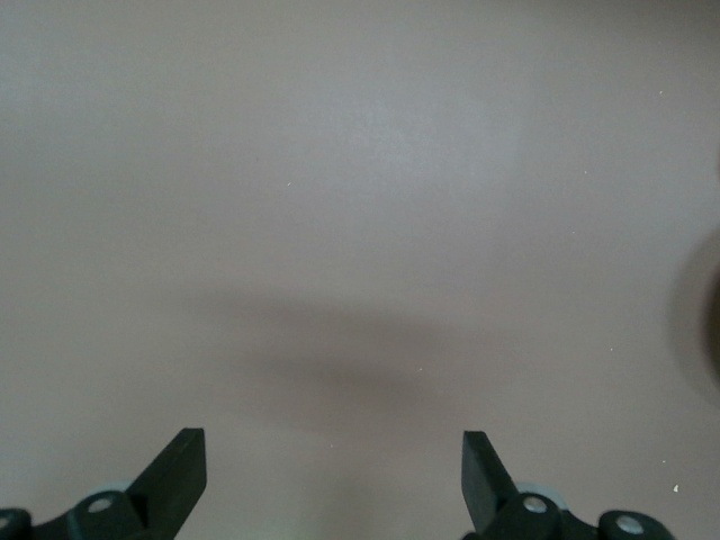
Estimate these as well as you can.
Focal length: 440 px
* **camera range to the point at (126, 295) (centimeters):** 57.5
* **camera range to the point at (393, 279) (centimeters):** 56.2
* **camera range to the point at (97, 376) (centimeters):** 59.3
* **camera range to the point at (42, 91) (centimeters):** 53.9
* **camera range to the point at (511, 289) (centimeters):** 56.2
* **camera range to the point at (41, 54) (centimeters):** 53.2
